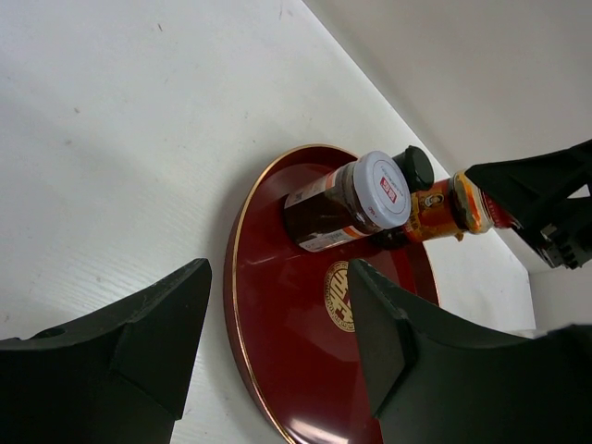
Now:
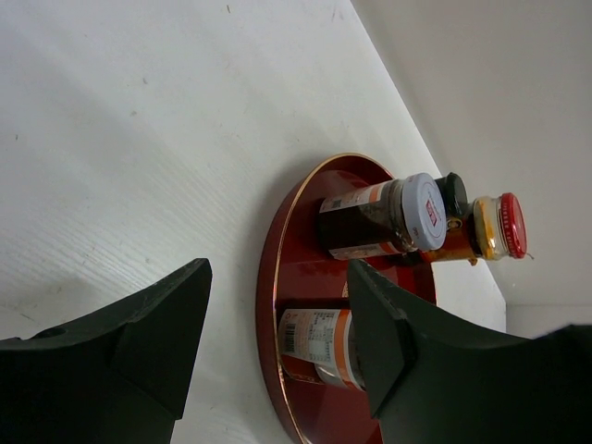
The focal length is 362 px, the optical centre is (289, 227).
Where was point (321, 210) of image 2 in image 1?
[285, 205]
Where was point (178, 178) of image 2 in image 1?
[124, 197]
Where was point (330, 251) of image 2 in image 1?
[301, 244]
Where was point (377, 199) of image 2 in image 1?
[332, 185]
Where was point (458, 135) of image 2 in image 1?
[438, 108]
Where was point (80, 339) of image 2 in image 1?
on the gripper
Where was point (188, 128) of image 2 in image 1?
[128, 147]
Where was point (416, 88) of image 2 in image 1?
[385, 69]
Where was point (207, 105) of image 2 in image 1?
[148, 123]
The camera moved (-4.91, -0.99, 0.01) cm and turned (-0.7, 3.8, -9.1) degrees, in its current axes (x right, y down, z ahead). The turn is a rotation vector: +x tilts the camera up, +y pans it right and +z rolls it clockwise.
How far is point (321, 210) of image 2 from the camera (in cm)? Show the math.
Same point in image 1: (285, 205)
Lens distortion: small
Without the rotation = (285, 205) rotated by (0.7, -3.8, 9.1) degrees = (265, 198)
Shift in x = 265 − 321 = -56 px
Pixels from centre = 265 − 289 = -24 px
Depth = (focal length × move right − pixels from centre × move ahead) / shift = (362 × (-4.91) − (-24) × 0.01) / (-56) = (-1777.42 − (-0.24)) / (-56) = -1777.18 / (-56) = 31.7 cm
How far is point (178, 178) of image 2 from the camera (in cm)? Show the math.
Same point in image 1: (124, 197)
Lens distortion: small
Without the rotation = (124, 197) rotated by (0.7, -3.8, 9.1) degrees = (101, 163)
Shift in x = 101 − 178 = -77 px
Pixels from centre = 101 − 289 = -188 px
Depth = (focal length × move right − pixels from centre × move ahead) / shift = (362 × (-4.91) − (-188) × 0.01) / (-77) = (-1777.42 − (-1.88)) / (-77) = -1775.54 / (-77) = 23.1 cm
